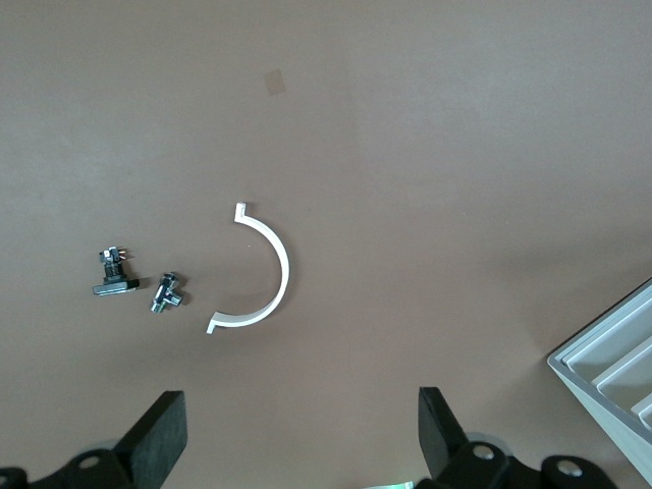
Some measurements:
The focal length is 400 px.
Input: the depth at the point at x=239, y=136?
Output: Around 533 millimetres
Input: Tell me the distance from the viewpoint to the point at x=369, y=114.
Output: Around 528 millimetres
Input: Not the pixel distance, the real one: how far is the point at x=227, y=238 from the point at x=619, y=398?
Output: Around 543 millimetres
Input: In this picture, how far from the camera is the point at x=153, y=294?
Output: Around 574 millimetres
